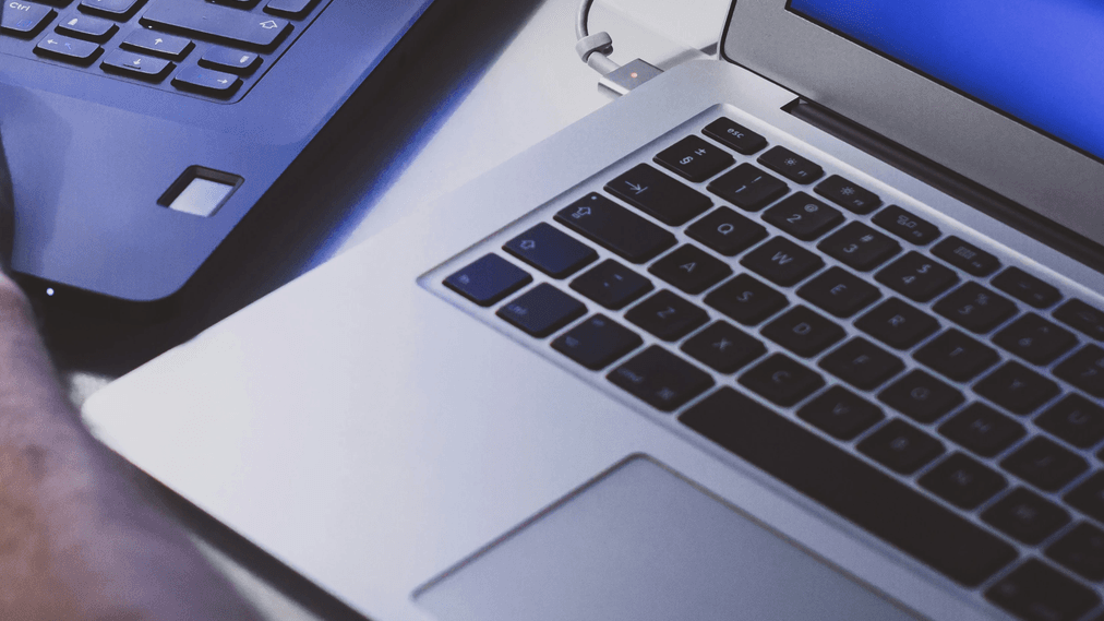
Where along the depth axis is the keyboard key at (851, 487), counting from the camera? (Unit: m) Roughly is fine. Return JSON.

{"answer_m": 0.46}

